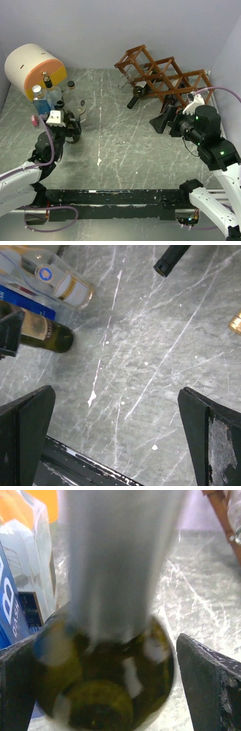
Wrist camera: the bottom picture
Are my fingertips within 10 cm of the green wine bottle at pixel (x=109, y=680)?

yes

